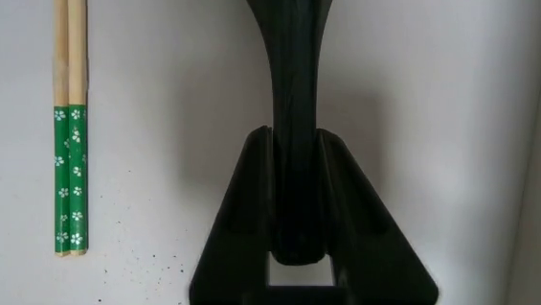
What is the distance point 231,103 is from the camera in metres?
0.16

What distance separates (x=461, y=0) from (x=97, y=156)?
0.20 meters

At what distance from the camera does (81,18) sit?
15.9 centimetres

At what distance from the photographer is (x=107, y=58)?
0.16 metres

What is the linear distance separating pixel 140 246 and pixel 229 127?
79mm

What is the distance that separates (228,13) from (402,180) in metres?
0.12

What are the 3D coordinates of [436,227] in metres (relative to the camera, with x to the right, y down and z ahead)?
(0.085, 0.039, 0.160)

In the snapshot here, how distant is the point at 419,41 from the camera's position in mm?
157

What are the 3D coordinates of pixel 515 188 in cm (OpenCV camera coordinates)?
(12.4, 1.8, 15.7)

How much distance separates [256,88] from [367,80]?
0.06m

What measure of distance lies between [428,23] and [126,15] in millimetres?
156

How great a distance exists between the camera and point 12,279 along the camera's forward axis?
0.17 m

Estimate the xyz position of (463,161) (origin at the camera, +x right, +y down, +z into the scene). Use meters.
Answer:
(0.098, 0.005, 0.159)

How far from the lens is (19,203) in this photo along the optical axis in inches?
6.57

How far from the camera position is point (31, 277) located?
169 mm

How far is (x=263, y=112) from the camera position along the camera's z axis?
0.16m

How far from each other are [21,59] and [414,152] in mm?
212

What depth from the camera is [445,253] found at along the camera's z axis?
0.528ft
